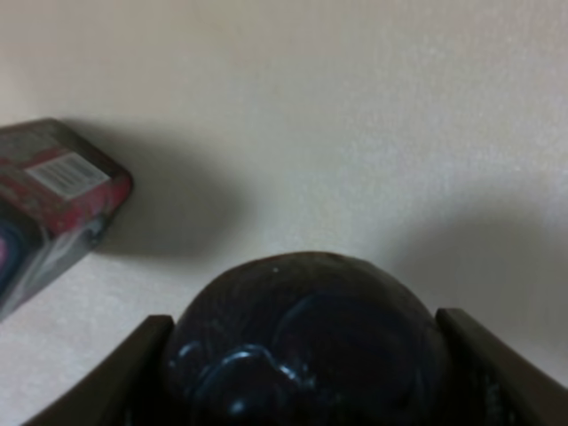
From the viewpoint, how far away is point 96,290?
0.720 ft

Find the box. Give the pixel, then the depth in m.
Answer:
(49,204), 0.148 m

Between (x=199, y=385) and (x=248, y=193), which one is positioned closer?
(x=199, y=385)

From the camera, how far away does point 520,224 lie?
0.652 ft

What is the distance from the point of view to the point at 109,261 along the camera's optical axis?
0.709 feet

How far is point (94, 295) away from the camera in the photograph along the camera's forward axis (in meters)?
0.220

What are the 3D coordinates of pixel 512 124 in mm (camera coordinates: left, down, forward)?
(-81, -32, 190)

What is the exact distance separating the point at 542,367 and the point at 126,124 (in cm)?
18.6

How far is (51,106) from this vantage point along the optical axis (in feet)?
0.666

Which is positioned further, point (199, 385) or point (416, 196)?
point (416, 196)

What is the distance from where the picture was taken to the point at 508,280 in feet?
0.671

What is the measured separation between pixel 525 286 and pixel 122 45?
17.4 centimetres

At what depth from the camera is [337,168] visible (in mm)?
199

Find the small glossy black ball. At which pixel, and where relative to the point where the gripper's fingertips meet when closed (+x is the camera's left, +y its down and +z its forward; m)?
(302, 341), offset (0.002, -0.011, -0.036)

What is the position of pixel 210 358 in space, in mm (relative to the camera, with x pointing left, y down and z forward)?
(12, 23, 87)

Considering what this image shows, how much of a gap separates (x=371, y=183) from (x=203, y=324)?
12.2cm

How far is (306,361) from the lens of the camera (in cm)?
8.2

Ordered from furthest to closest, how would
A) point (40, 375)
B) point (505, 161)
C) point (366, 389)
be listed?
point (40, 375)
point (505, 161)
point (366, 389)

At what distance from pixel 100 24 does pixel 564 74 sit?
16.3 cm
